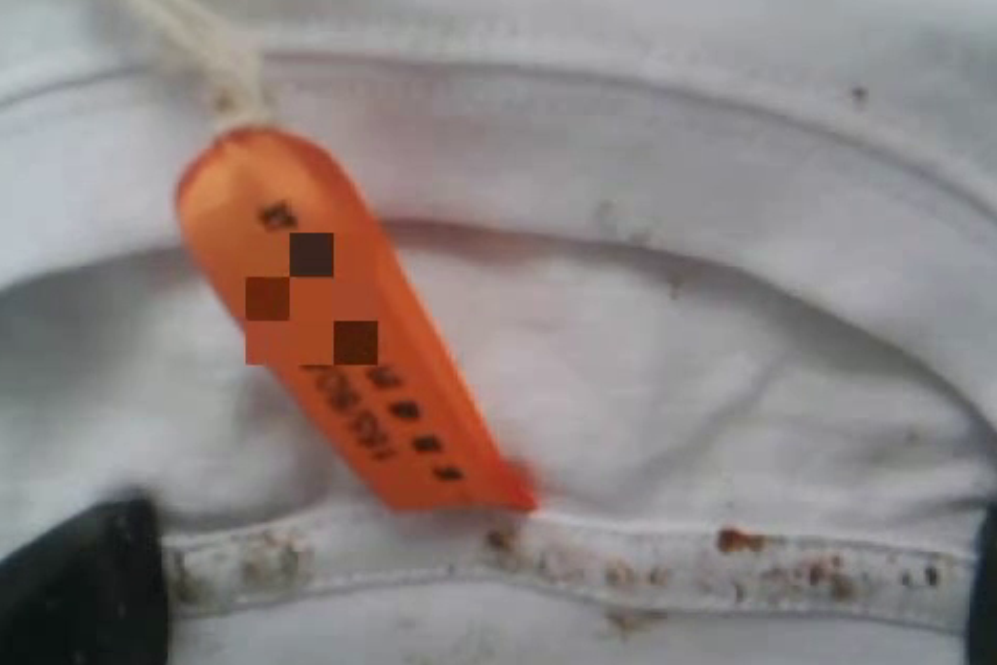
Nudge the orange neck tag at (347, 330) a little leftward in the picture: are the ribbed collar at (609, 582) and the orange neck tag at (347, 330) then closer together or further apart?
further apart

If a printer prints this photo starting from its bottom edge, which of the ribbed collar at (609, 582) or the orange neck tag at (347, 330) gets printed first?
the ribbed collar

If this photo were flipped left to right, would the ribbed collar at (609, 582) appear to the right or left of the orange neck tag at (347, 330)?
left

